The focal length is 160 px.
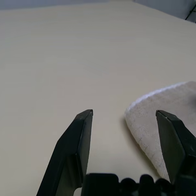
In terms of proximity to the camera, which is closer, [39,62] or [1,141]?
[1,141]

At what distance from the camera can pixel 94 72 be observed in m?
0.389

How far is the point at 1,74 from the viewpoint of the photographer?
0.385 m

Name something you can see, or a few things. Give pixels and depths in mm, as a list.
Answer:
- towel (190,118): 241 mm

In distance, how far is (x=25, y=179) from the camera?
205 millimetres

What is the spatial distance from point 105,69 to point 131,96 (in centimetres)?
11.6

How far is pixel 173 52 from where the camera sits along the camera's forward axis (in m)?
0.478

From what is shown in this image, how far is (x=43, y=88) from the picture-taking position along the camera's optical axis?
343 mm

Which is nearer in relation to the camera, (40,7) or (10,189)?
(10,189)

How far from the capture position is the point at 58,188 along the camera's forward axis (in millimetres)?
61

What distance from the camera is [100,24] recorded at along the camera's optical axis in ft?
2.177

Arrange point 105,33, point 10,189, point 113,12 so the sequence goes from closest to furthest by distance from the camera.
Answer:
point 10,189 → point 105,33 → point 113,12

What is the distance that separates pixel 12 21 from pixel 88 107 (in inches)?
23.98

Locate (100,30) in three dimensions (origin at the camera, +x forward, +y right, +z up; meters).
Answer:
(0.610, 0.010, 0.255)

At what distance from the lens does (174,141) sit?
84 millimetres

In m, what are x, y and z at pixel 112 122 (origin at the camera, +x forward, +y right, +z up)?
(0.273, 0.024, -0.042)

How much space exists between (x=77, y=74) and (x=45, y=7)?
0.677 meters

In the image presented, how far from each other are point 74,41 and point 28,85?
0.249 meters
